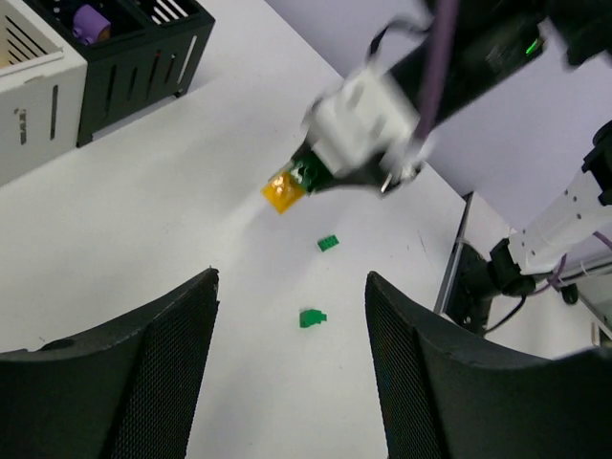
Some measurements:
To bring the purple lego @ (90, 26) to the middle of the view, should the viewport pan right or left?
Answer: Left
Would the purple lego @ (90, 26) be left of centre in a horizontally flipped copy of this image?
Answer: No
